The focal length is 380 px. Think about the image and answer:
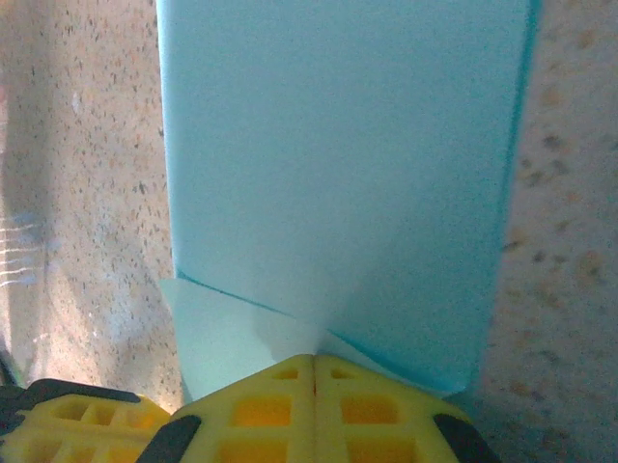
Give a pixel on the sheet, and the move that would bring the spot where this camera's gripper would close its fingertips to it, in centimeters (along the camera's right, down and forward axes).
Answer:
[338,164], offset (0.5, -5.0, -1.2)

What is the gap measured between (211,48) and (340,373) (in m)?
0.09

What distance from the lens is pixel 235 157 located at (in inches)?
4.00

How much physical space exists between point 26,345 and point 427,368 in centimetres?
38.2

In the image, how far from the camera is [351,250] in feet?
0.27

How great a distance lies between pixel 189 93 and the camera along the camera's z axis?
0.366ft

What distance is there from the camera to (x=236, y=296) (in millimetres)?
111

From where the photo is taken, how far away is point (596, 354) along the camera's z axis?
56mm

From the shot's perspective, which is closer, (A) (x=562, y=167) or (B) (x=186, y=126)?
(A) (x=562, y=167)

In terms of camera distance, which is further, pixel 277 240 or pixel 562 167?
pixel 277 240

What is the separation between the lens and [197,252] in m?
0.12

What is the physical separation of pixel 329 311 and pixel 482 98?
53 mm

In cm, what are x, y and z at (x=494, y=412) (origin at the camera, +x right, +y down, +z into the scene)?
(3.3, 3.2, 6.8)

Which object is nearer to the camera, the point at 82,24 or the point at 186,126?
the point at 186,126

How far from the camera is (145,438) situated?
0.13 metres

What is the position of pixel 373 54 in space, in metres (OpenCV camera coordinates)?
(0.012, -0.035, 0.072)

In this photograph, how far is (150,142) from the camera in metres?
0.14
